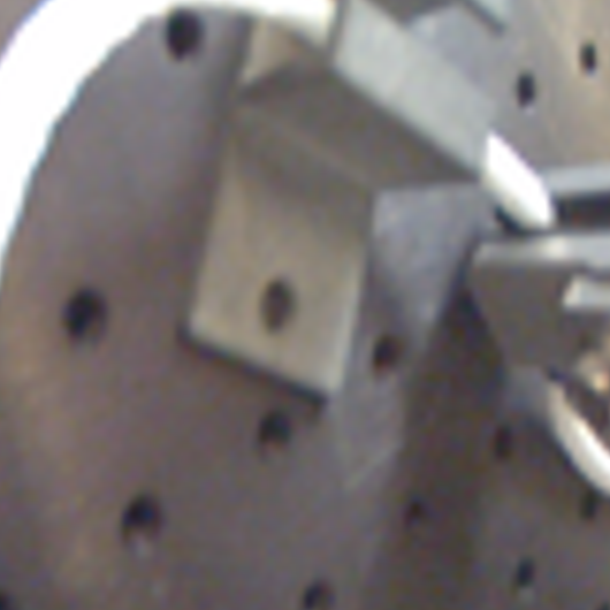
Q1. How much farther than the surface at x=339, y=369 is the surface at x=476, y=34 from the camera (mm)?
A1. Along the depth axis, the surface at x=476, y=34 lies beyond the surface at x=339, y=369 by 21 mm.

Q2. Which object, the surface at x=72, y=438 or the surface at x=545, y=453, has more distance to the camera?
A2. Of the two, the surface at x=72, y=438 and the surface at x=545, y=453, the farther is the surface at x=545, y=453.

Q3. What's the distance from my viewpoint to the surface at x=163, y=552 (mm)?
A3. In camera coordinates, the surface at x=163, y=552 has a depth of 118 mm.

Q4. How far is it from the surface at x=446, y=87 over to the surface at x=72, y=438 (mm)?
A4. distance from the surface at x=446, y=87 to the surface at x=72, y=438 is roughly 64 mm

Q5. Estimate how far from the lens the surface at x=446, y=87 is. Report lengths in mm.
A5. Measured from the camera, the surface at x=446, y=87 is 110 mm away.

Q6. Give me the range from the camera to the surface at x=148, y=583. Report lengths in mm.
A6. The image puts the surface at x=148, y=583 at a depth of 116 mm.

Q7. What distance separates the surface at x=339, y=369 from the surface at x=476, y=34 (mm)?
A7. As the crow flies, the surface at x=339, y=369 to the surface at x=476, y=34 is 60 mm.

